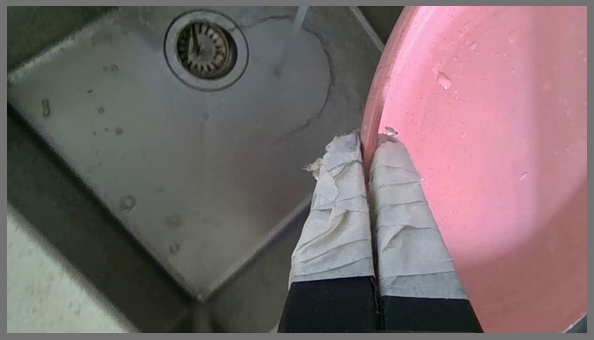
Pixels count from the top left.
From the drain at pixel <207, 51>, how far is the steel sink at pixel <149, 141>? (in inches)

6.1 inches.

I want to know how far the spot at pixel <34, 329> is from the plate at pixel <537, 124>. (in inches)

14.5 inches.

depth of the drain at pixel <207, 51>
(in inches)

22.7 inches.

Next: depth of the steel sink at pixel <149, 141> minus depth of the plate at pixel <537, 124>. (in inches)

14.4 inches.

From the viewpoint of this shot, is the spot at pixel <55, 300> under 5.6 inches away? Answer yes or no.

No.

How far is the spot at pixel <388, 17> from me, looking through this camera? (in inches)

22.5 inches.

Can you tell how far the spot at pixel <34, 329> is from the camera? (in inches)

12.1 inches.

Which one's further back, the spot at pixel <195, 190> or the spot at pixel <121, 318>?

The spot at pixel <195, 190>.

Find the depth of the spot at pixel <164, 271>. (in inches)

21.0 inches.

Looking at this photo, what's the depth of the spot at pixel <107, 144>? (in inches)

21.0 inches.

